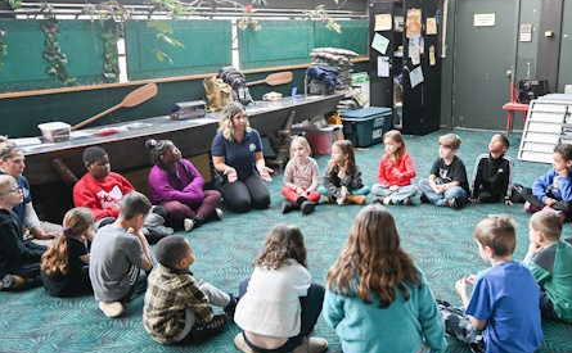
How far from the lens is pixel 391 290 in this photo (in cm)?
235

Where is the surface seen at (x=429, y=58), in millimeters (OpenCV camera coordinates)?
(2156, -1770, 8469)

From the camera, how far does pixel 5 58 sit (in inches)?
191

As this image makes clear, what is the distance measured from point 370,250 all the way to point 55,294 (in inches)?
89.0

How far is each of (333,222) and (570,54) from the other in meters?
4.96

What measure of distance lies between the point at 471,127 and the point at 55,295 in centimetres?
700

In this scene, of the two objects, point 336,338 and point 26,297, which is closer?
point 336,338

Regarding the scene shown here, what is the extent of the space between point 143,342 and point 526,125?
18.2ft

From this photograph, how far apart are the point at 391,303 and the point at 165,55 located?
4395 millimetres

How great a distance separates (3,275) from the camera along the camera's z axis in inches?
151

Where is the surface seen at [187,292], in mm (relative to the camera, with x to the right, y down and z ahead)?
(-501, 589, 2953)

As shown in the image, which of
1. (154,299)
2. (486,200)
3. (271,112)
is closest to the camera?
(154,299)

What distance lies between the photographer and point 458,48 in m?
8.78

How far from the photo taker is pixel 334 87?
26.1 feet

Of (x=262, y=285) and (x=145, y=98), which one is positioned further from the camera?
(x=145, y=98)

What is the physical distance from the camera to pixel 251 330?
8.89 feet

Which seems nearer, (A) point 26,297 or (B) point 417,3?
(A) point 26,297

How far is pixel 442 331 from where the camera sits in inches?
99.4

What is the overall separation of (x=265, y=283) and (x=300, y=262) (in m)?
0.19

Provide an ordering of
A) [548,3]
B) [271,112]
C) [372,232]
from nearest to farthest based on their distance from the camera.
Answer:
[372,232]
[271,112]
[548,3]

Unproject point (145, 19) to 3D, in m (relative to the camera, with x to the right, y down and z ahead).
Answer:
(-1.40, -1.57, 5.85)

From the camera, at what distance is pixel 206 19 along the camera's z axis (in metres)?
6.52

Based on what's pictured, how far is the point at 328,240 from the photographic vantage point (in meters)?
4.45
